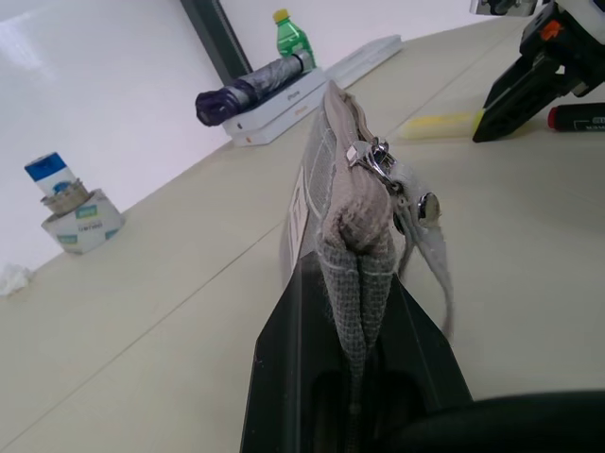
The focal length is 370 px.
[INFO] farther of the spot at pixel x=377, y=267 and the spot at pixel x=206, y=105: spot at pixel x=206, y=105
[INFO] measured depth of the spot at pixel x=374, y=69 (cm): 68
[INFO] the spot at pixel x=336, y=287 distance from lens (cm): 6
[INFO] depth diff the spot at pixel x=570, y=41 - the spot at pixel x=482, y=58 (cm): -24
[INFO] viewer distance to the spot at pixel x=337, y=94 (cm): 13
